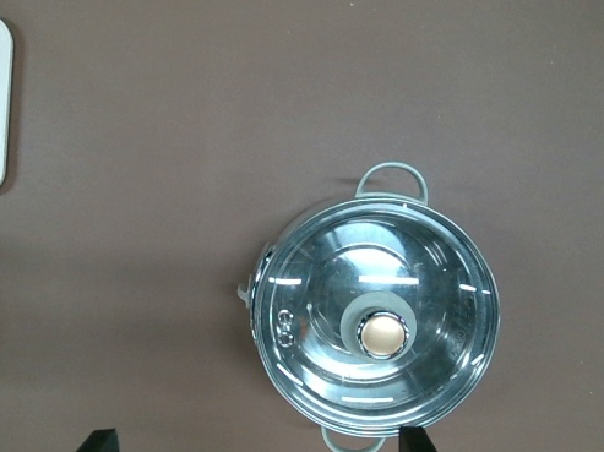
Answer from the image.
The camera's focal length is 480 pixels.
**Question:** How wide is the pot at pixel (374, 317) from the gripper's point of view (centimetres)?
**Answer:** 24.3 centimetres

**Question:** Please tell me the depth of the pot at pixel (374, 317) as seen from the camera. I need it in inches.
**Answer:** About 16.6 inches from the camera.

